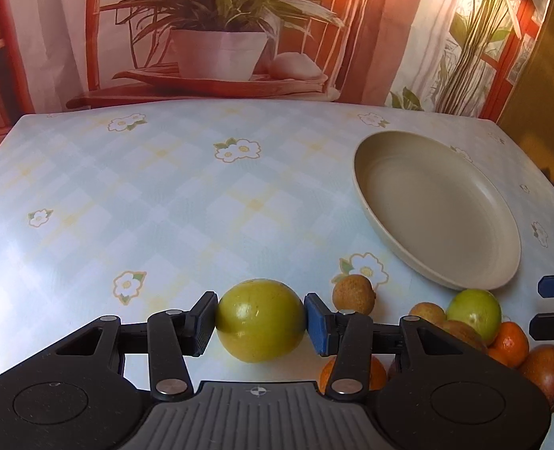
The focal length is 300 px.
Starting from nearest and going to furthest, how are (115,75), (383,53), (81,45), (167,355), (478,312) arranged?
1. (167,355)
2. (478,312)
3. (81,45)
4. (115,75)
5. (383,53)

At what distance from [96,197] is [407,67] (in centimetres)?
54.7

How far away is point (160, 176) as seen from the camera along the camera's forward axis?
0.242m

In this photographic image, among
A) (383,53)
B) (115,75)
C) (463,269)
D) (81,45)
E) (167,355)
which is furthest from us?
(383,53)

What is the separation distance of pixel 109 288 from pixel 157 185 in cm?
9.9

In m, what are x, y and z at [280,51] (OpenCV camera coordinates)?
(0.008, -0.263, 0.399)

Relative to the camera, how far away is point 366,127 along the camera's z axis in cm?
34.8

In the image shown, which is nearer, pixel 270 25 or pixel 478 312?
pixel 478 312

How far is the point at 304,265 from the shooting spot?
20.7 cm

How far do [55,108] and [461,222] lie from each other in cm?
58.1

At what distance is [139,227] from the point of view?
0.205 metres

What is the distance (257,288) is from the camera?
13.1 centimetres

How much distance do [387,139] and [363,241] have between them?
0.413 ft

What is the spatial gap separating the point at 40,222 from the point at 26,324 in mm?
92

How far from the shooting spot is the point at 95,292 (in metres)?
0.167

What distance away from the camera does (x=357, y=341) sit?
0.273 ft

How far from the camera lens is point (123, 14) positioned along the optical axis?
29.5 centimetres

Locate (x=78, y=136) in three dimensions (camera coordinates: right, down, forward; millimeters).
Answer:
(-217, -99, 266)

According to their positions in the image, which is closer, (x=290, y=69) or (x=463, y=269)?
(x=463, y=269)

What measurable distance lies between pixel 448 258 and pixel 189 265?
208 mm

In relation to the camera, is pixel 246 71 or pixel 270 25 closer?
pixel 270 25

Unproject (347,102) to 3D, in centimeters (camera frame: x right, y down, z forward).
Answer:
(13.2, -22.6, 51.0)

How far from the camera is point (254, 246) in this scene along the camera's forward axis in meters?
0.211
